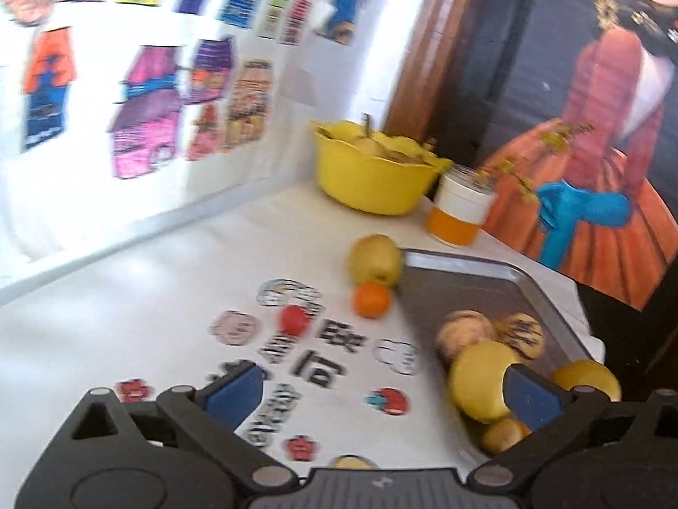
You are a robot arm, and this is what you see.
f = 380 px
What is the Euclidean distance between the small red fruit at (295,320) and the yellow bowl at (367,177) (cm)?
26 cm

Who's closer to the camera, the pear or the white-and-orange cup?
the pear

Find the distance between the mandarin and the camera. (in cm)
32 cm

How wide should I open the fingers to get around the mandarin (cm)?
3 cm

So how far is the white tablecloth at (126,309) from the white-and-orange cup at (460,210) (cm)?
43 cm

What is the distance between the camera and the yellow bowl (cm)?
48 cm

